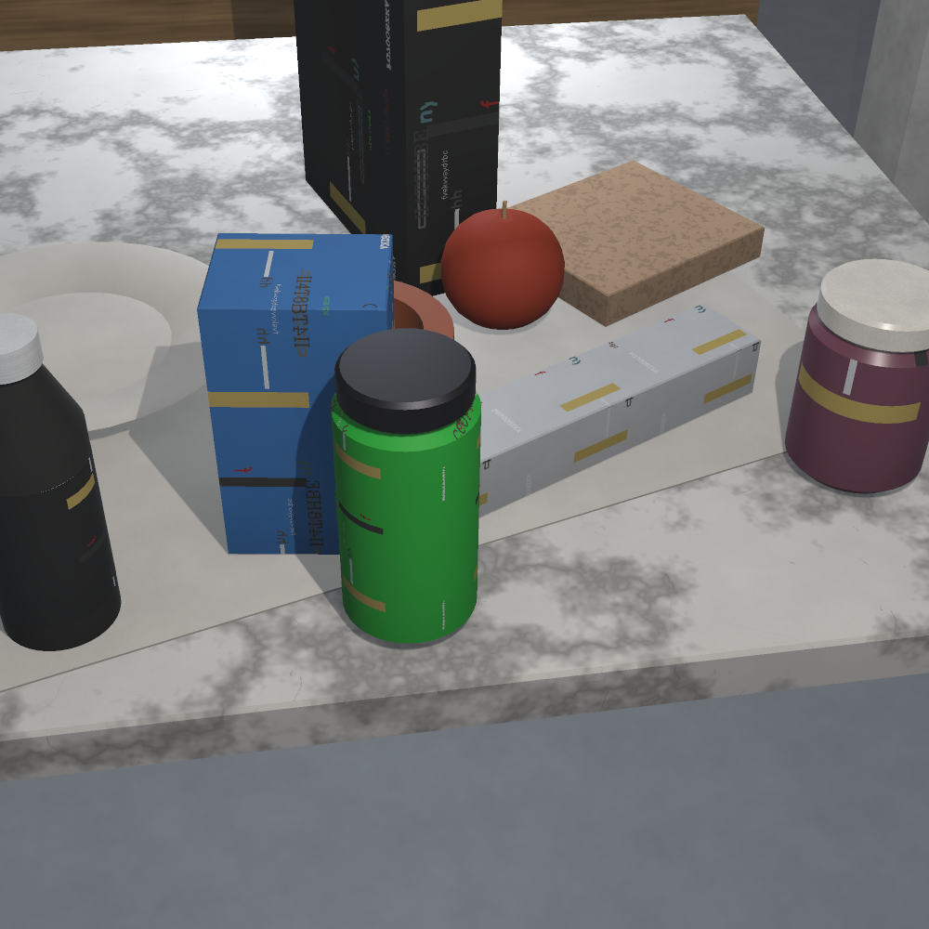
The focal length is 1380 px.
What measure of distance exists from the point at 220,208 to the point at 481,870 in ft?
2.891

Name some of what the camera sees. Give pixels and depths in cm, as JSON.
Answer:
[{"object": "box", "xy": [284, 375], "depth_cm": 57.9}]

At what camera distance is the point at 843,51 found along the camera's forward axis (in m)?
3.362

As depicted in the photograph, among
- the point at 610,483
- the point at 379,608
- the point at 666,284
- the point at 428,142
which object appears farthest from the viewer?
the point at 666,284

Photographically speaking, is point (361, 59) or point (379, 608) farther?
point (361, 59)

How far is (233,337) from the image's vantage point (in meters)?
0.567

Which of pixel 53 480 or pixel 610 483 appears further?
pixel 610 483

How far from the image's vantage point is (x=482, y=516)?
664 mm

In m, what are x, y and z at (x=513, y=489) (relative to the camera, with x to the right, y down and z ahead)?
(0.024, 0.012, 0.667)

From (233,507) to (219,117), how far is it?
0.488 meters

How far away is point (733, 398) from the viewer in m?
0.739

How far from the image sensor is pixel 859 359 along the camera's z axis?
2.072 feet

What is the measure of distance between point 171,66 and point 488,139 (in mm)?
422

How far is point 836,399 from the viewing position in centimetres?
65.0

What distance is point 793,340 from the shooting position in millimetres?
790

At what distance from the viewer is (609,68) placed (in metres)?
1.099

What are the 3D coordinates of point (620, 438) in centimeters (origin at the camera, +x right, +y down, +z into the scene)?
(7.9, -1.3, 69.7)

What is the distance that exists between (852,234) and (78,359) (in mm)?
490
